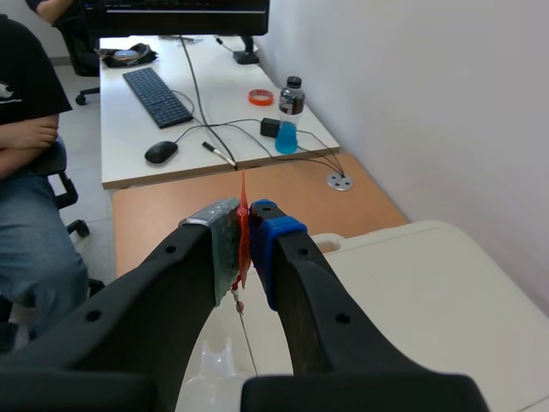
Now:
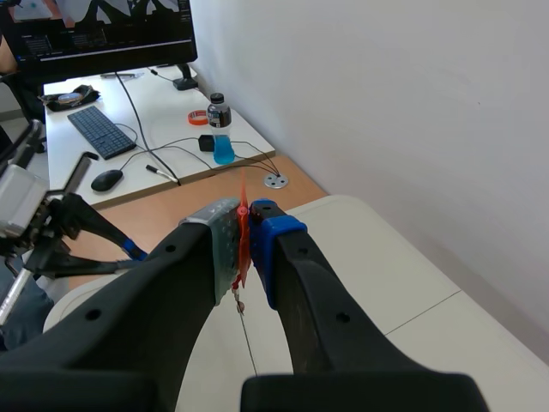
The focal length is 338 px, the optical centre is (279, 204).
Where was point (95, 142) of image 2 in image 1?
[150, 108]
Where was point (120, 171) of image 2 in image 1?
[175, 144]
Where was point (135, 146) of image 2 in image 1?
[191, 118]
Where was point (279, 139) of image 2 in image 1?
[345, 136]
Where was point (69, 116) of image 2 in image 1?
[124, 75]
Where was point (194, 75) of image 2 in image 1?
[255, 50]
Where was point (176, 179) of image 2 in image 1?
[234, 163]
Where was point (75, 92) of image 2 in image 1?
[133, 49]
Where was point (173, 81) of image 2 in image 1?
[234, 53]
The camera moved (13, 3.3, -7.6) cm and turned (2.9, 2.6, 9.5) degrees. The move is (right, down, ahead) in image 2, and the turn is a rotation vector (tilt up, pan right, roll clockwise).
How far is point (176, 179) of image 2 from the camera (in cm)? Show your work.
In image 1: (234, 163)
Lens distortion: small
Without the rotation = (234, 163) rotated by (-2.9, -2.6, -9.5) degrees = (214, 189)
Shift in x = 214 - 176 = 38 px
Pixels from centre = 214 - 279 = -65 px
Depth = (focal length · move right - pixels from centre · move ahead) / shift = (338 · 13 - (-65) · (-7.6)) / 38 = (4394 - 494) / 38 = 3900 / 38 = 102.6 cm
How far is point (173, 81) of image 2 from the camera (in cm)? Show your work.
In image 1: (234, 53)
Lens distortion: small
Without the rotation = (234, 53) rotated by (-2.9, -2.6, -9.5) degrees = (197, 82)
Shift in x = 197 - 173 = 24 px
Pixels from centre = 197 - 279 = -82 px
Depth = (focal length · move right - pixels from centre · move ahead) / shift = (338 · 13 - (-82) · (-7.6)) / 24 = (4394 - 623.2) / 24 = 3770.8 / 24 = 157.1 cm
